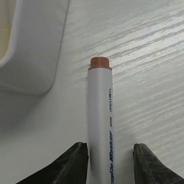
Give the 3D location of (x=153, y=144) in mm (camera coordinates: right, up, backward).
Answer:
(34, -29, -148)

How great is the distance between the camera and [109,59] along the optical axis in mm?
155

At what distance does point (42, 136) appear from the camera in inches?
5.96

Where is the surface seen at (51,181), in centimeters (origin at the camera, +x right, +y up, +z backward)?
(-1.3, -2.9, -9.0)

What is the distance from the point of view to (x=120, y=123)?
0.493ft

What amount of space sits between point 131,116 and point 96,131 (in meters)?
0.021

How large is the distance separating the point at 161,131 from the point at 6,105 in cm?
8.6

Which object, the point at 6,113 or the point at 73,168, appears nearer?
the point at 73,168

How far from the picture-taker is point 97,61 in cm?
15.0

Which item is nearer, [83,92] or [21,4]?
[21,4]

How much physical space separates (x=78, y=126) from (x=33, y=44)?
6.0 centimetres

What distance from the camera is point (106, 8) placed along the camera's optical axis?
159 mm

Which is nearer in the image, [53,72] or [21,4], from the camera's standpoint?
[21,4]

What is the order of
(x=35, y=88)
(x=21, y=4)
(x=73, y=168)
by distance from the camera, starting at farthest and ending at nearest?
(x=35, y=88) → (x=73, y=168) → (x=21, y=4)

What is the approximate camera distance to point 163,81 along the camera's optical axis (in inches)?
5.99

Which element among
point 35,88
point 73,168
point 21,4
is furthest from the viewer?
point 35,88

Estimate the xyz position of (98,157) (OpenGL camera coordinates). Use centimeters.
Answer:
(0.3, -3.4, -14.0)

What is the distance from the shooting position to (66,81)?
155 mm

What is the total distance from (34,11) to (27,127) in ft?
0.236

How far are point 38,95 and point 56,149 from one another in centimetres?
3.1

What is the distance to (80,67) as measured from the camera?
156 mm

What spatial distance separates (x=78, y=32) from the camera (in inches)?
6.23
